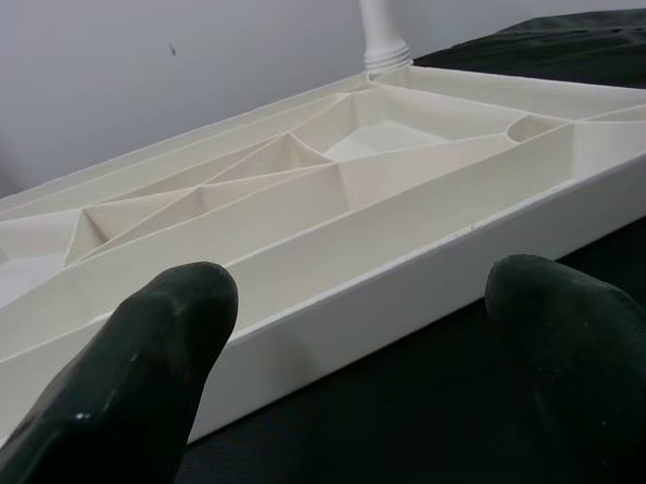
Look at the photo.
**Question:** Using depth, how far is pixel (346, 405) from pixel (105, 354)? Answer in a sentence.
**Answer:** They're about 102 mm apart.

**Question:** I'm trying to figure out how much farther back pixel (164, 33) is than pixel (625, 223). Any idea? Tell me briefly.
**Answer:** By about 341 mm.

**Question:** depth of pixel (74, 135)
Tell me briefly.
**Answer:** About 535 mm.

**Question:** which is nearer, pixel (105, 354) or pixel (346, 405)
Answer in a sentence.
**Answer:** Pixel (105, 354) is closer.

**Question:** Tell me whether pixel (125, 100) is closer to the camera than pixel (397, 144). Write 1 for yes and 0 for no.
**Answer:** 0

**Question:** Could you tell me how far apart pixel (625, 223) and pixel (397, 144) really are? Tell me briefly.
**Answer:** Looks like 183 mm.

